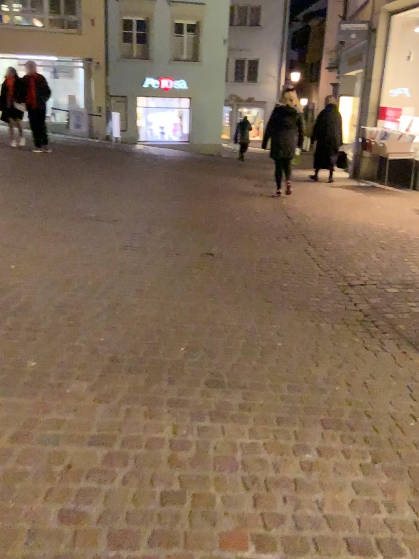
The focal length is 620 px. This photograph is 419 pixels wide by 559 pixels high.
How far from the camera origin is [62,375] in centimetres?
286

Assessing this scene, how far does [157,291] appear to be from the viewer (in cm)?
414

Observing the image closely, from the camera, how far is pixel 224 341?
3437 mm

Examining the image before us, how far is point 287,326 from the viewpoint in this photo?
3766 mm

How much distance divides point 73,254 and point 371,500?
317 cm

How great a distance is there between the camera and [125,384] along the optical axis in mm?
2828

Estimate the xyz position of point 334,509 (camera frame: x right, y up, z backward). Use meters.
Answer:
(0.42, -0.77, -2.06)

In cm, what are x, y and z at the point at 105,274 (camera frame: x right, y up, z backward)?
(-74, 3, -436)

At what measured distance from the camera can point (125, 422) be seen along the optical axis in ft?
8.18

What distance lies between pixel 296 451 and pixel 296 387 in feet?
1.92

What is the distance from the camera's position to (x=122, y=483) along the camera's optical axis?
2.10 metres

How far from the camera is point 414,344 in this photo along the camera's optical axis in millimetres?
3672

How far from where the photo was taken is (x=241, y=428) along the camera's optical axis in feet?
8.29

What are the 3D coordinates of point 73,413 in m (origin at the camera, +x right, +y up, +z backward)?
(-0.56, -0.55, -2.53)

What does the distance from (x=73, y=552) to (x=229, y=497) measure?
56cm
